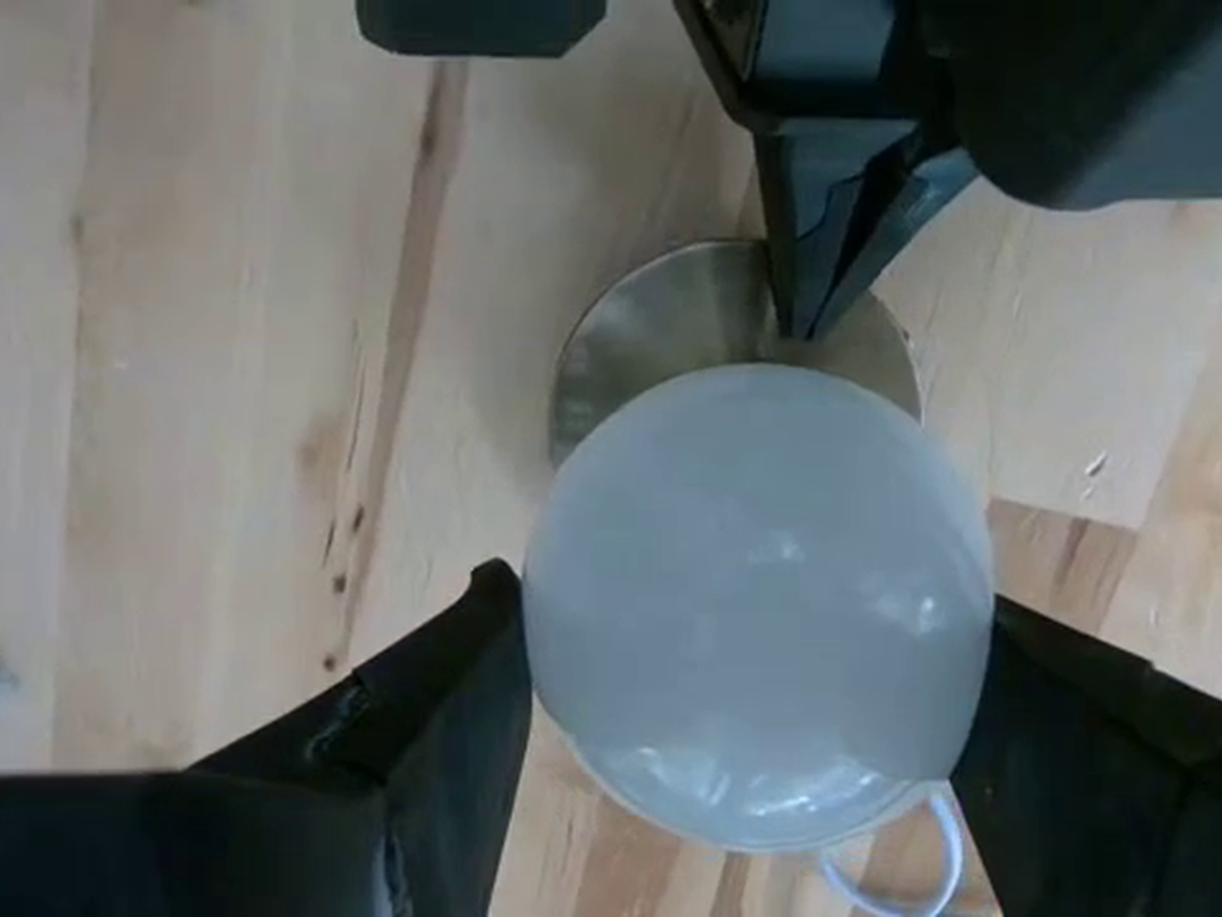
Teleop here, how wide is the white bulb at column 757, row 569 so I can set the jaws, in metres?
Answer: Probably around 0.051 m.
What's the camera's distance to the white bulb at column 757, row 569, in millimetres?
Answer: 88 mm or so.
